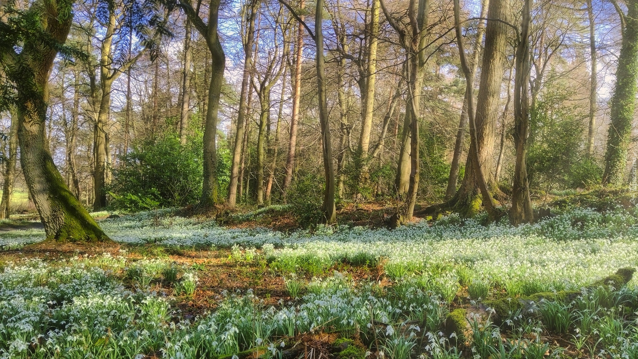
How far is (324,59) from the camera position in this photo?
11781 mm

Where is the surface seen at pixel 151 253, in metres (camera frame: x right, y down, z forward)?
(-3.61, 1.59, 8.12)

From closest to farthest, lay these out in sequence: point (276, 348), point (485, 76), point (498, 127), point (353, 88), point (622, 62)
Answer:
point (276, 348), point (485, 76), point (622, 62), point (498, 127), point (353, 88)

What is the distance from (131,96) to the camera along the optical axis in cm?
2959

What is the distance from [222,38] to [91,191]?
33.9 meters

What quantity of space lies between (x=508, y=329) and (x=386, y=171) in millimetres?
13087

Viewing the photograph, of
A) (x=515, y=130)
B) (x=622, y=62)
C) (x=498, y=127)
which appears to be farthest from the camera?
(x=498, y=127)

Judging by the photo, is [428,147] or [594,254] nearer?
[594,254]

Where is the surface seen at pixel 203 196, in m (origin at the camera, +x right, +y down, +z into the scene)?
(-5.19, 0.78, 16.92)

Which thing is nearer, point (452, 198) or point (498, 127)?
point (452, 198)

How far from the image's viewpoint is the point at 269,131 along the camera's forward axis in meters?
26.5

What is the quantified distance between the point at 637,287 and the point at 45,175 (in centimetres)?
1067

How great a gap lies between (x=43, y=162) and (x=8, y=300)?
17.8 ft

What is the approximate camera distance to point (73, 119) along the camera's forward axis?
2802 centimetres

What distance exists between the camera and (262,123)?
21.2 metres

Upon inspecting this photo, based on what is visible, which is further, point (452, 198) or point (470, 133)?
point (452, 198)

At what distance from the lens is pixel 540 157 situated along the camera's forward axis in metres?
14.5

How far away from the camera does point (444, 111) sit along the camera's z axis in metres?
17.4

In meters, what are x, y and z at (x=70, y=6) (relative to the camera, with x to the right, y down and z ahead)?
(-2.97, -2.06, 4.52)

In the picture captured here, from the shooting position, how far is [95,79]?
2511cm

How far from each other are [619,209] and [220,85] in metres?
14.4

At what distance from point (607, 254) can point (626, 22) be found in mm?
13894

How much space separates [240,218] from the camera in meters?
15.4
